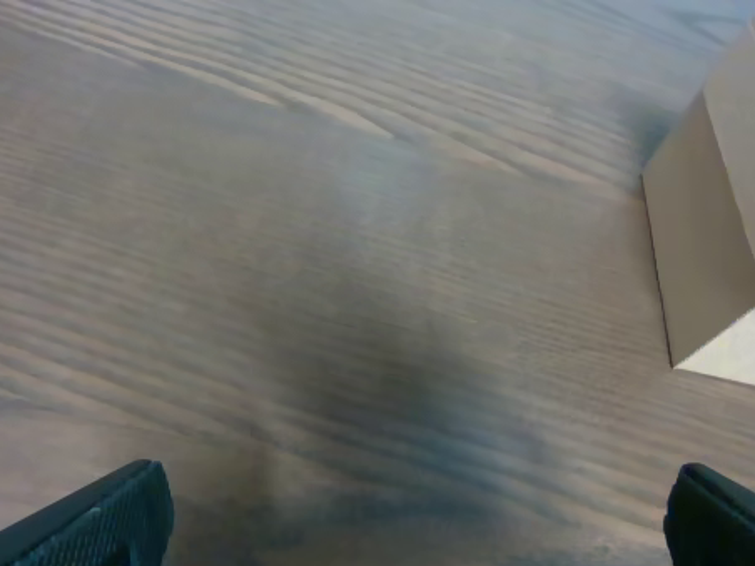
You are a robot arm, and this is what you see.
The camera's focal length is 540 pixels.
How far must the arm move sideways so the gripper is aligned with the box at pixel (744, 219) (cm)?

13.0 to the right

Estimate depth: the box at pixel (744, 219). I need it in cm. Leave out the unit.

21.3

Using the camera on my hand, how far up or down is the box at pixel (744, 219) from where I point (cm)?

0.8 up

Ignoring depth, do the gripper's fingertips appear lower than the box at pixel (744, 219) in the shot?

yes

